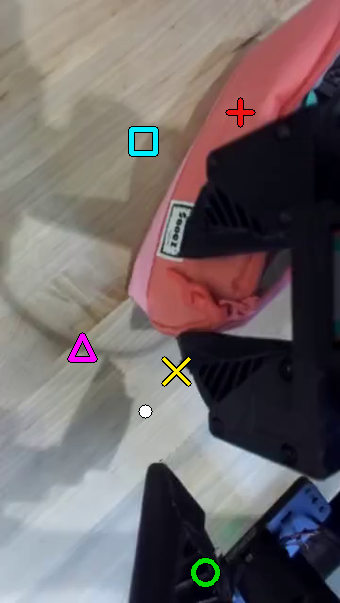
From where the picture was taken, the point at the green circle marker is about 14.3 centimetres away.
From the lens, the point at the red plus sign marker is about 20.9 centimetres away.
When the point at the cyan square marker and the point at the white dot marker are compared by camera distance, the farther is the point at the white dot marker.
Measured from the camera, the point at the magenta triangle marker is 25.4 centimetres away.
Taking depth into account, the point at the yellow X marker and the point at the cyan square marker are 17.8 centimetres apart.
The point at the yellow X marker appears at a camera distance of 28.9 centimetres.
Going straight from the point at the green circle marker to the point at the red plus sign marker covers 23.8 centimetres.
